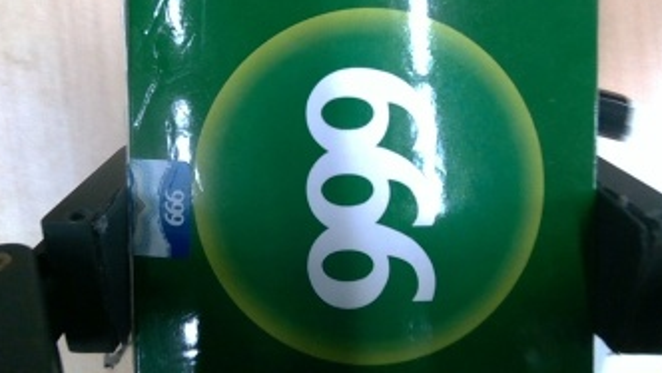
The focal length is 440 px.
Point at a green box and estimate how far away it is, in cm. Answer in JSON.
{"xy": [361, 42], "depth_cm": 6.9}
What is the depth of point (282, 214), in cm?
7.1
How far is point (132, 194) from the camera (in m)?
0.072
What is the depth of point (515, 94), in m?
0.070
